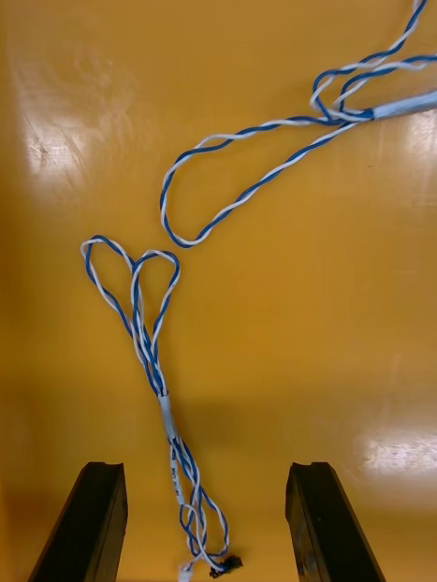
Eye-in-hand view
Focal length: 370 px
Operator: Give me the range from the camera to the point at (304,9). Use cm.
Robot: 10.4 cm
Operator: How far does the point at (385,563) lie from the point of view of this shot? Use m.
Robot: 0.163 m
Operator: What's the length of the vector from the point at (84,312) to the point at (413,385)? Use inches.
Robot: 4.8 in
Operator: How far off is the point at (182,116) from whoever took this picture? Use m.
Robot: 0.112 m
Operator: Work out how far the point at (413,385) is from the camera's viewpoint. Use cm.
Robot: 13.7 cm
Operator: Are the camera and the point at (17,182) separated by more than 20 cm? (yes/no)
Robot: no
